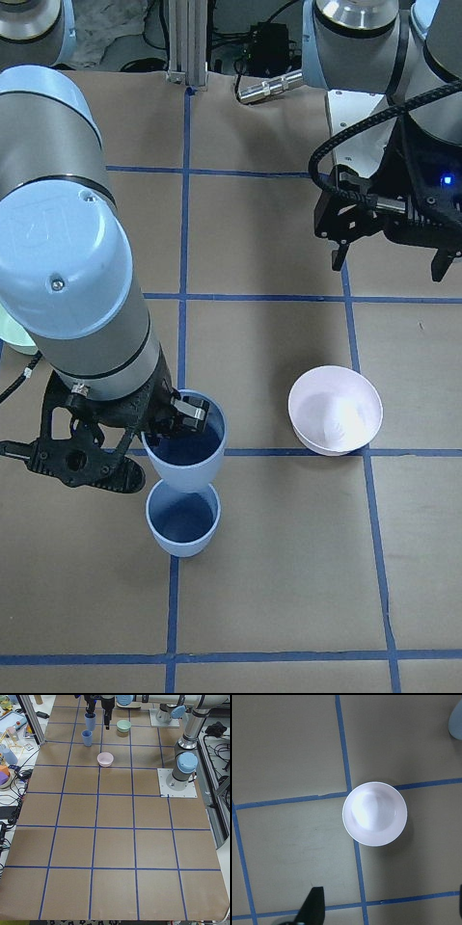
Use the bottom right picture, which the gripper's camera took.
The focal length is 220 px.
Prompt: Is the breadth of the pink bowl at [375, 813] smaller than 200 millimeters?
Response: Yes.

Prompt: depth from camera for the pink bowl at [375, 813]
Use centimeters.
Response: 45.0 centimeters.

